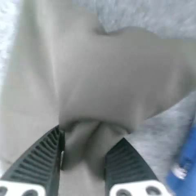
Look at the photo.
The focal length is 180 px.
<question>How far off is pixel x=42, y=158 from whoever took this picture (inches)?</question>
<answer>The distance from the camera to pixel x=42, y=158 is 3.7 inches.</answer>
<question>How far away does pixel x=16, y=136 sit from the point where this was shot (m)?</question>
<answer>From the viewpoint of this photo, pixel x=16, y=136 is 0.187 meters away.</answer>
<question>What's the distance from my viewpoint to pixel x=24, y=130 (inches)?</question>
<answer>From where the picture was taken, pixel x=24, y=130 is about 7.2 inches away.</answer>
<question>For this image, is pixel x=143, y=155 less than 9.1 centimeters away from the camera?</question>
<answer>no</answer>
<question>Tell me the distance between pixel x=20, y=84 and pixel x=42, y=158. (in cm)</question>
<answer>In the real scene, pixel x=20, y=84 and pixel x=42, y=158 are separated by 10.0 centimeters, point to point.</answer>
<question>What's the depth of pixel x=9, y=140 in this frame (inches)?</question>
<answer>Along the camera's viewing axis, pixel x=9, y=140 is 7.5 inches out.</answer>
